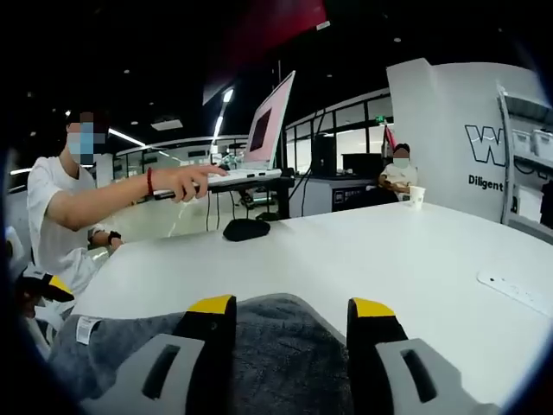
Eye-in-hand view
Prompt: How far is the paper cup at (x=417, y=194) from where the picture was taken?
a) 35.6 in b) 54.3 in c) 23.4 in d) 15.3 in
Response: c

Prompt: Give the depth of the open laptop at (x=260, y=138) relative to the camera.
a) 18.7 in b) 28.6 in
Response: a

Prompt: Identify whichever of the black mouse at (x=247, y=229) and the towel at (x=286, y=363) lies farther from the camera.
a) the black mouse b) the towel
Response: a

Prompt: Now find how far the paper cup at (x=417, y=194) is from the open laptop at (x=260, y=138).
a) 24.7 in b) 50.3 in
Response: a

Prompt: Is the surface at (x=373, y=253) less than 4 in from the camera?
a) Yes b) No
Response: b

